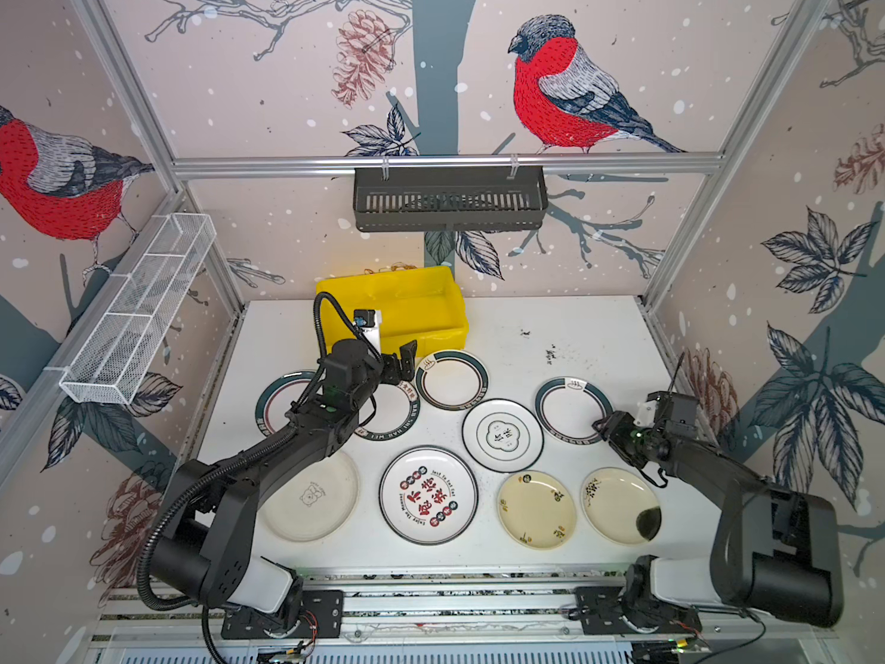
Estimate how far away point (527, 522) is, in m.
0.836
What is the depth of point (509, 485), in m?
0.886
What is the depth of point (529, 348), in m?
1.143
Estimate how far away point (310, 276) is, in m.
1.240
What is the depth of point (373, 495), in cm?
88.8
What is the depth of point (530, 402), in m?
1.025
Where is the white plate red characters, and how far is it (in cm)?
(428, 495), 88.0 cm
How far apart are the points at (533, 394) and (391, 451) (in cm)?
36.5
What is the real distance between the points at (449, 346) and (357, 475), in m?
0.408
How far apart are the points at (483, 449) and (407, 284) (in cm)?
51.2
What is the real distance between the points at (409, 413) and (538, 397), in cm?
30.6
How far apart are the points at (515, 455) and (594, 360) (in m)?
0.358
